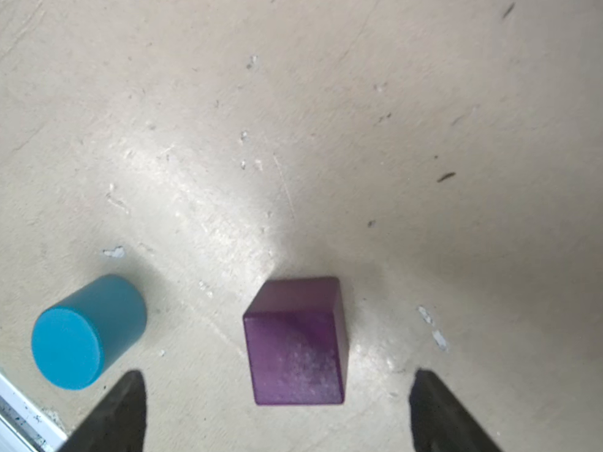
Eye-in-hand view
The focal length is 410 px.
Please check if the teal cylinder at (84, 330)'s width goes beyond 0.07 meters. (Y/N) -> N
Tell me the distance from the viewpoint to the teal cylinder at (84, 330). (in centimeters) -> 14.6 centimeters
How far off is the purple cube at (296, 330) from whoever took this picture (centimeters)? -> 13.0 centimeters
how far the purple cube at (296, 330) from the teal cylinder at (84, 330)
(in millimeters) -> 76 millimeters
